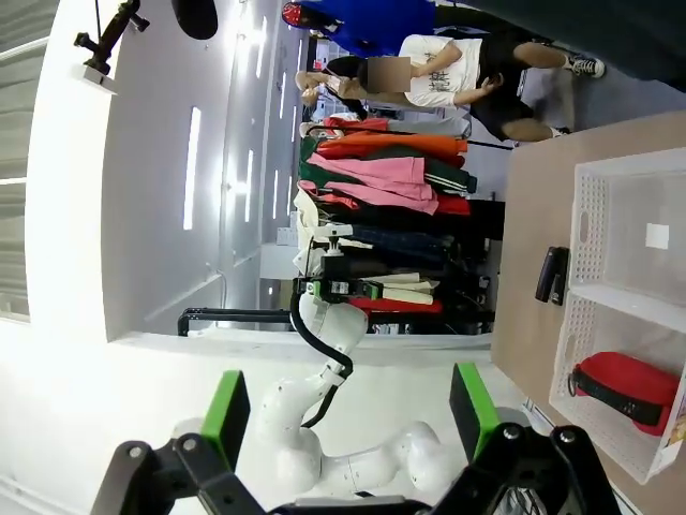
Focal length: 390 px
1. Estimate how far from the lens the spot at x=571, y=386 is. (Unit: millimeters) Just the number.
555
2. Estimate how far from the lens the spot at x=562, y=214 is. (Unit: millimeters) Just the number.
721
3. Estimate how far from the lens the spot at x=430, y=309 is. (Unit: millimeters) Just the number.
2228
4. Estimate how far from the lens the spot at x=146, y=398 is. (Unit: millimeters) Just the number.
1763
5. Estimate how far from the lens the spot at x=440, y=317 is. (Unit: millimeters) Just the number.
2471
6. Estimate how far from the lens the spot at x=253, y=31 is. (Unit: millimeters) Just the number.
4162
